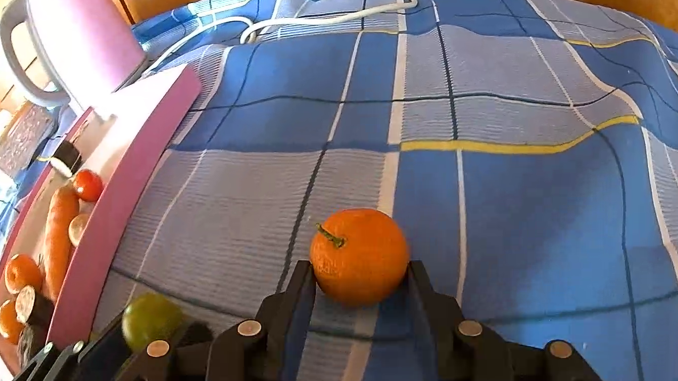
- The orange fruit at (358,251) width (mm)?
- 36 millimeters
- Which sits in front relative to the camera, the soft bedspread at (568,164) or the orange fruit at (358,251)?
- the orange fruit
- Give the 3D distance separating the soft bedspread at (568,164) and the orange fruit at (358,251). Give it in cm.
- 13.5 centimeters
